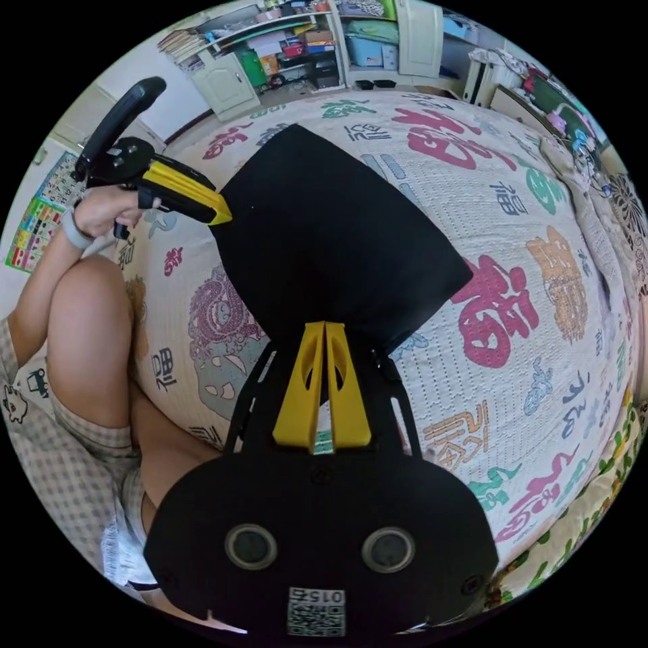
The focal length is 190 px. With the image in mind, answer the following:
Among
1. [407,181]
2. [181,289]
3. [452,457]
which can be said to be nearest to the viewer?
[452,457]

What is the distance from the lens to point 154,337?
26.7 centimetres

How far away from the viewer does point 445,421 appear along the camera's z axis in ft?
0.587

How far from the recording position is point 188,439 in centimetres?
22.8

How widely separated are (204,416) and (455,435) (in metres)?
0.341

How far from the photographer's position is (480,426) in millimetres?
169

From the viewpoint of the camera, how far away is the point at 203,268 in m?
0.248

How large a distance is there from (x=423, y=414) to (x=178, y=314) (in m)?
0.375

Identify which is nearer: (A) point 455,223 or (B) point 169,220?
(A) point 455,223

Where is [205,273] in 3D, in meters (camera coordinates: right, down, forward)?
(-0.179, -0.084, 0.246)

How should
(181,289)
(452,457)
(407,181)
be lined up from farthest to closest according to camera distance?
(181,289) → (407,181) → (452,457)

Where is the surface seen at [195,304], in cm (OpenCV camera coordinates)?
(-19.3, -3.6, 24.4)

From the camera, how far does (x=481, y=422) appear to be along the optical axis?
170 mm

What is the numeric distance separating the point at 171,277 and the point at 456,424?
48.6cm

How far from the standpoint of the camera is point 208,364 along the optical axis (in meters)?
0.230

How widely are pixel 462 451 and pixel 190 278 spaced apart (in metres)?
0.458

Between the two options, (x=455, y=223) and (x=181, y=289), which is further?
(x=181, y=289)

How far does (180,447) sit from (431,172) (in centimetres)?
57.2

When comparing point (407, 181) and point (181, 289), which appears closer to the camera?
point (407, 181)

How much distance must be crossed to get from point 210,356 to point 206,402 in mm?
70

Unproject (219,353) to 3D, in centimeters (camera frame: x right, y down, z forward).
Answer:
(-13.9, 3.3, 22.7)

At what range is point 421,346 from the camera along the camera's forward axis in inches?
7.76

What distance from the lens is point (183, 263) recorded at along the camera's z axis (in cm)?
26.0
